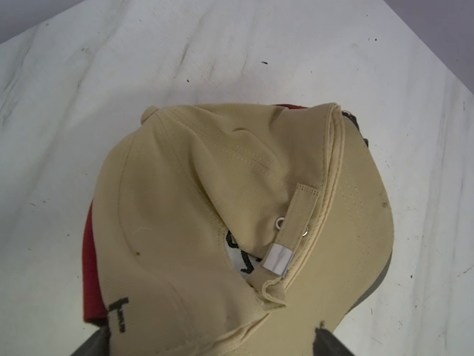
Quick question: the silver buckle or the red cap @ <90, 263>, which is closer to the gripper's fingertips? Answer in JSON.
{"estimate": "red cap"}
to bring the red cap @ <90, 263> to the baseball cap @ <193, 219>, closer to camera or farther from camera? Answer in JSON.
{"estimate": "farther"}
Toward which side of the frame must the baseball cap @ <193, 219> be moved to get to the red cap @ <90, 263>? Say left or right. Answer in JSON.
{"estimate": "left"}
